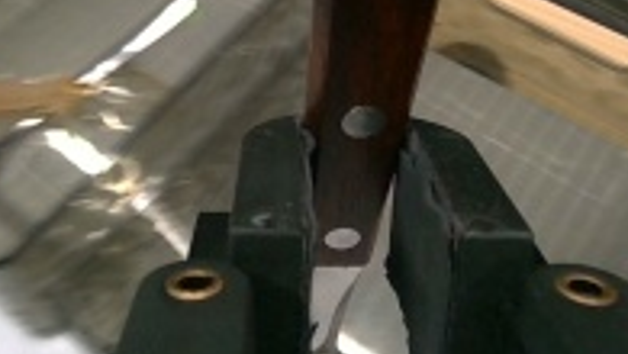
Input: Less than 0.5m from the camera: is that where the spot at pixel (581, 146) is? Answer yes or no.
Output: Yes
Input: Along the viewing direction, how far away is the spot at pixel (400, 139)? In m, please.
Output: That's 0.092m.
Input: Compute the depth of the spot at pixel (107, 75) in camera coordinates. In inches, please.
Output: Somewhere near 14.3in.
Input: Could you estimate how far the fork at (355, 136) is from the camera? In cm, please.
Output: Approximately 9.1cm.
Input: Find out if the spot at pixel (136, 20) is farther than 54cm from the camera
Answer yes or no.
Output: No
